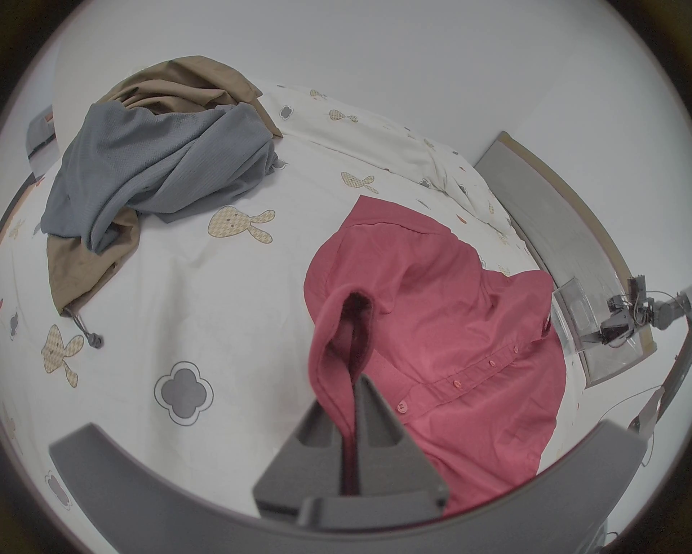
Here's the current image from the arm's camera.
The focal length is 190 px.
Tell me the distance from the viewpoint to the surface at 416,196. In centimetres, please. 43.3
Tell me the distance from the viewpoint to the surface at 305,166. In centimetres, please. 32.4
Tell me the distance from the viewpoint to the surface at 469,376. In centimetres, please. 17.4
Tell me the distance from the viewpoint to the surface at 389,185. In centimetres, please. 40.4
Tell me the distance from the viewpoint to the surface at 497,155. In centimetres, please. 86.4
